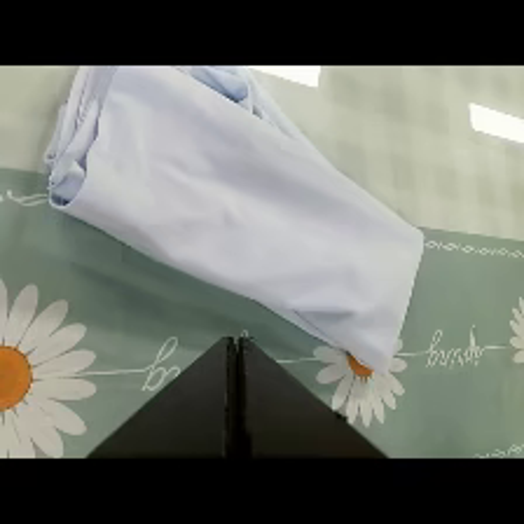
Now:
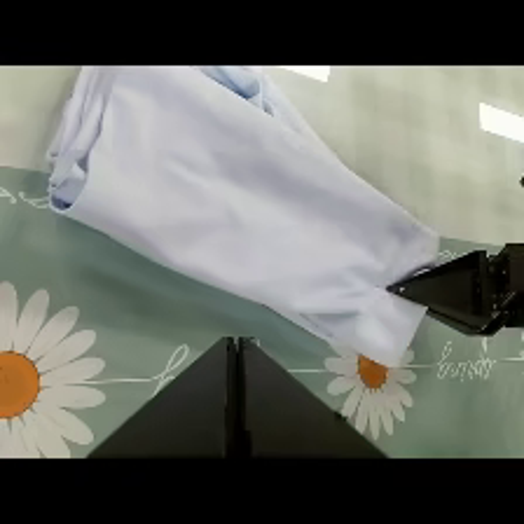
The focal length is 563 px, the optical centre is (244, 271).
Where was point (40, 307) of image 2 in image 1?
[31, 302]
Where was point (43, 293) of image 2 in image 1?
[32, 288]
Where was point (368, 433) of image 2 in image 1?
[359, 421]
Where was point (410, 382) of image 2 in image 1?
[400, 370]
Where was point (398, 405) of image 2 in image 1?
[389, 393]
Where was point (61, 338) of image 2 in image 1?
[52, 331]
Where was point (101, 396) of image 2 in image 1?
[92, 388]
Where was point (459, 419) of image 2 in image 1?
[450, 406]
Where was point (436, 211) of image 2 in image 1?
[421, 202]
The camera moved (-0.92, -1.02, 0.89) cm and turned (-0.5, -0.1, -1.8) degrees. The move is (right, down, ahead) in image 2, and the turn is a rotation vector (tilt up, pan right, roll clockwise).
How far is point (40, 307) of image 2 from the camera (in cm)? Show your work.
Match in image 1: (31, 302)
Lens distortion: small
Without the rotation = (31, 302) rotated by (0.5, 0.1, 1.8) degrees = (31, 290)
Shift in y = 290 - 307 = -17 px
Pixels from centre = 290 - 271 = 19 px
Depth = (focal length · move down - pixels from centre · move ahead) / shift = (563 · (-1.02) - 19 · 0.89) / (-17) = (-574.26 - 16.91) / (-17) = -591.17 / (-17) = 34.8 cm
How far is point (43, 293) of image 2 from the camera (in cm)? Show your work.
Match in image 1: (32, 288)
Lens distortion: small
Without the rotation = (32, 288) rotated by (0.5, 0.1, 1.8) degrees = (33, 276)
Shift in y = 276 - 293 = -17 px
Pixels from centre = 276 - 271 = 5 px
Depth = (focal length · move down - pixels from centre · move ahead) / shift = (563 · (-1.02) - 5 · 0.89) / (-17) = (-574.26 - 4.45) / (-17) = -578.71 / (-17) = 34.0 cm
